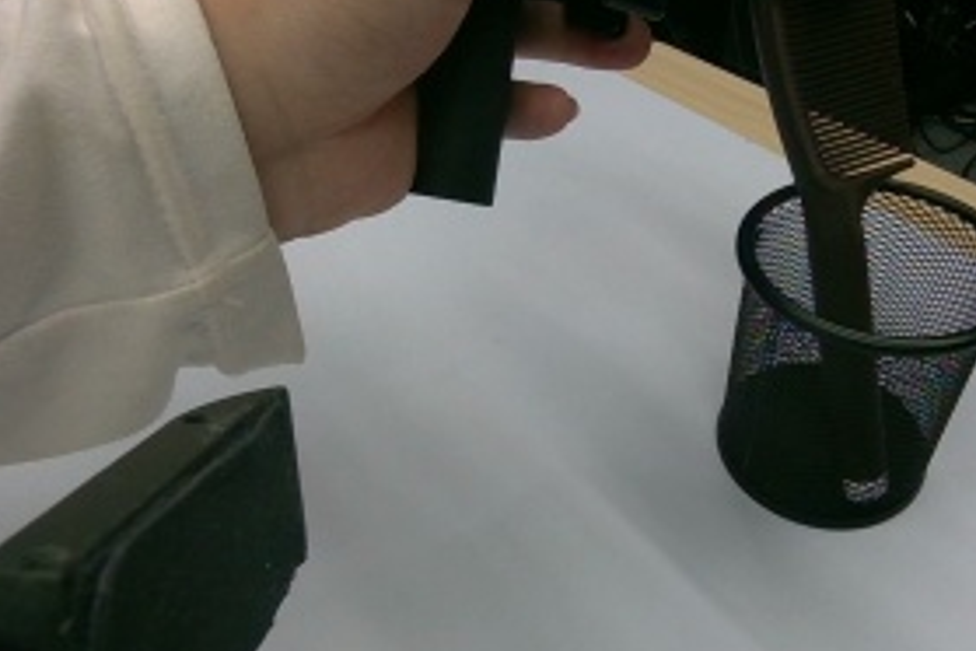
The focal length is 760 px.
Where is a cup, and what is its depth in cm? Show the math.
Location: (855, 369)
Opposite edges: (734, 341), (970, 367)
Size in the image = √((970 − 734)² + (367 − 341)²) = 237 px
Actual size ≈ 7.4 cm
Depth = focal length × actual size ÷ size in the image = 760 × 7.4 ÷ 237 = 23.7 cm
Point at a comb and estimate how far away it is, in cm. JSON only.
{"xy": [830, 141], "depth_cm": 21.0}
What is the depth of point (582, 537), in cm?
28.1
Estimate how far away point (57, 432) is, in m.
0.17
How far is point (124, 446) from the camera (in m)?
0.31
